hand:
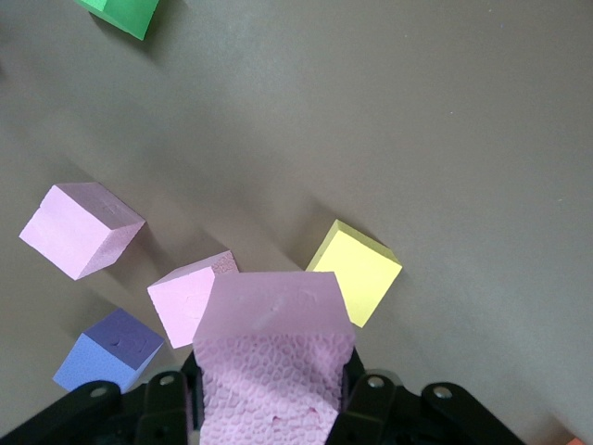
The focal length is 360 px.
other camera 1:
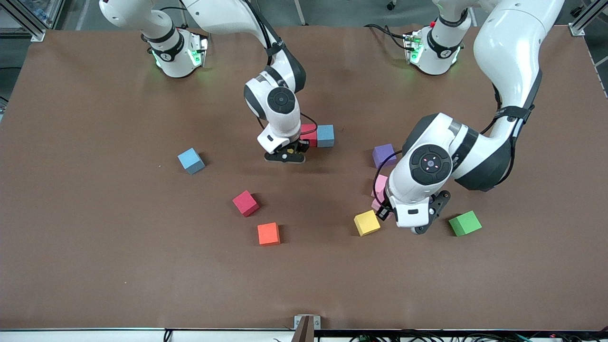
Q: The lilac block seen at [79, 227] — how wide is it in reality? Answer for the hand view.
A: The lilac block seen at [79, 227] is approximately 85 mm in width.
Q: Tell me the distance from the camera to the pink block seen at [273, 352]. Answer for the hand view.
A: By my estimate, the pink block seen at [273, 352] is 124 mm from the camera.
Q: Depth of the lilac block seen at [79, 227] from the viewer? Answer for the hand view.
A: In camera coordinates, the lilac block seen at [79, 227] has a depth of 305 mm.
